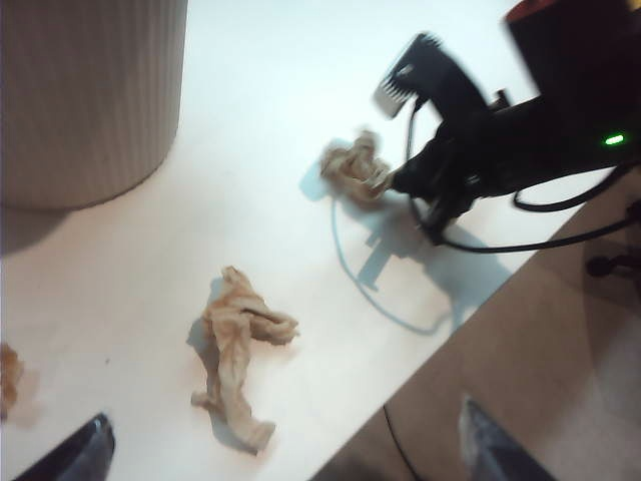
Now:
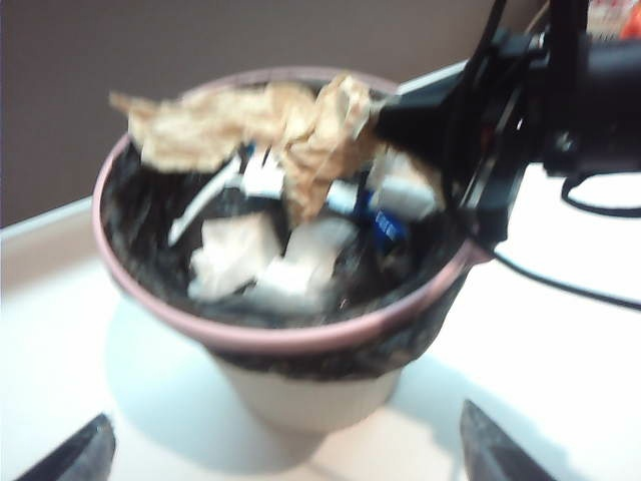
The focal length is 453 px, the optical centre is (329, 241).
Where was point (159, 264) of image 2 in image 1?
out of view
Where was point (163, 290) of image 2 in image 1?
out of view
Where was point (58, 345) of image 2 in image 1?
out of view
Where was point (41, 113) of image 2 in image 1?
out of view
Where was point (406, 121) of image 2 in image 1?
moved
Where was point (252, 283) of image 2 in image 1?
out of view
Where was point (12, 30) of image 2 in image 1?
out of view
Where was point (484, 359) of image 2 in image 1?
[273, 133]
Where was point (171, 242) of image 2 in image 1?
out of view
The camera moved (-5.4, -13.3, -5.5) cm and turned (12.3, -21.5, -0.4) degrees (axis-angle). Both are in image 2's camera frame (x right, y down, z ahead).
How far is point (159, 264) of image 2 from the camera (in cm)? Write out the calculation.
Same point in image 1: out of view, so can't triangulate
Depth by eye ≈ 27.5 cm
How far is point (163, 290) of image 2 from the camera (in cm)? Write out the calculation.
Same point in image 1: out of view, so can't triangulate
Depth by eye ≈ 24.5 cm
